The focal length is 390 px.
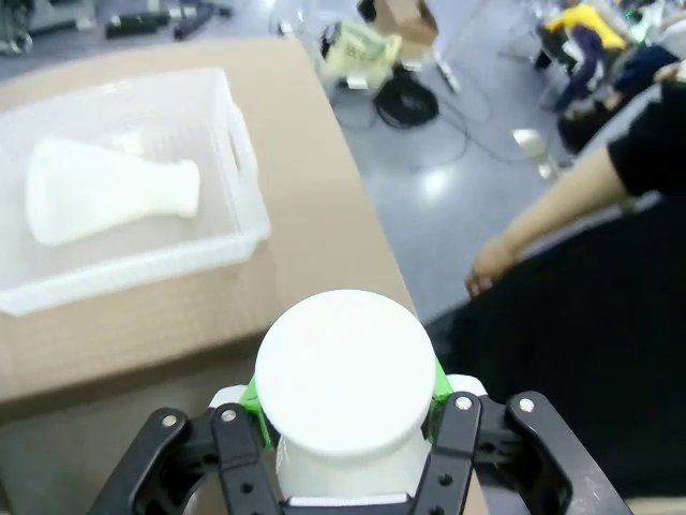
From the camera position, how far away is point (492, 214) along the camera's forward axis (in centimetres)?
177.5

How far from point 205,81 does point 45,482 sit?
439 millimetres

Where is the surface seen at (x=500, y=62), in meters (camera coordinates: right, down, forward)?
(1.162, -1.507, 2.460)

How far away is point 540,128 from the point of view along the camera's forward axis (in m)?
2.271

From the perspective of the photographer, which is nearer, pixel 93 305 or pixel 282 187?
pixel 93 305

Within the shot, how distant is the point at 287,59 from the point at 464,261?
126.9cm

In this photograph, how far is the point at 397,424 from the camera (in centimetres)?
10.0

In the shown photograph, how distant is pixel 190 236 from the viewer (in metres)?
0.385

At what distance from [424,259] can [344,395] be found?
4.825 ft

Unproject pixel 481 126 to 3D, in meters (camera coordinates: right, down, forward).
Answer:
(0.789, -0.797, 2.033)

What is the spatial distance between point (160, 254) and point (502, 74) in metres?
2.818

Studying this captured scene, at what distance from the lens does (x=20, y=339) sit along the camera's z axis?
11.07 inches

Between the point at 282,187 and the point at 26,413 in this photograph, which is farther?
the point at 282,187

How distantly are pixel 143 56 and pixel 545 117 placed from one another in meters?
2.670

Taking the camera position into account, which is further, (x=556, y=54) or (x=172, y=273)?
(x=556, y=54)

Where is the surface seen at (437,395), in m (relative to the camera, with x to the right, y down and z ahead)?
(0.028, 0.039, 0.110)

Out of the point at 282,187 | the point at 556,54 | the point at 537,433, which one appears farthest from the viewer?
the point at 556,54

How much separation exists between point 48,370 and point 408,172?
1.609m

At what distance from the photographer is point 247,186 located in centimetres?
35.9

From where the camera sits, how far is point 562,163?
2.191 m

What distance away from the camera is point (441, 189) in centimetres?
171.7

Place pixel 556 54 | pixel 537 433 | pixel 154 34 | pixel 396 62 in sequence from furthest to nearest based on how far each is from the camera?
pixel 556 54 > pixel 396 62 > pixel 154 34 > pixel 537 433

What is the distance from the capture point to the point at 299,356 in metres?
0.112
